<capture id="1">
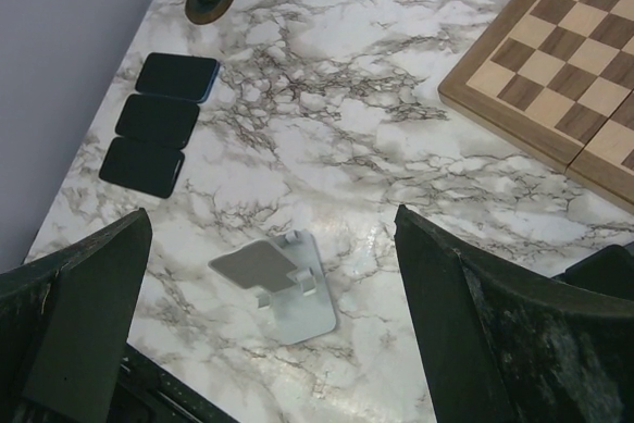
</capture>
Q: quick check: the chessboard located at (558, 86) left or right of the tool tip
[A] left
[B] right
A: [B] right
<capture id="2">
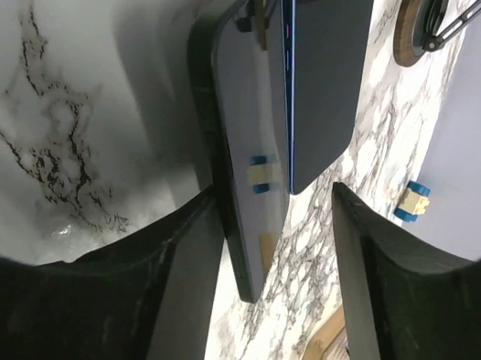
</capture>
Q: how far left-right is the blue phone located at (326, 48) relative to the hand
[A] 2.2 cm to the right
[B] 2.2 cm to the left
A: [A] 2.2 cm to the right
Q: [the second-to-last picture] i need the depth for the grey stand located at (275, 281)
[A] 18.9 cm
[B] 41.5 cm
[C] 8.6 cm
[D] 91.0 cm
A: [B] 41.5 cm
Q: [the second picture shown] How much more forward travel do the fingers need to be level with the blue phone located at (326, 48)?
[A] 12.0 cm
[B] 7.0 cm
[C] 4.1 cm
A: [B] 7.0 cm
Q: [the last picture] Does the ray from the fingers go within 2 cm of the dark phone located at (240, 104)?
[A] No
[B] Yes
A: [A] No
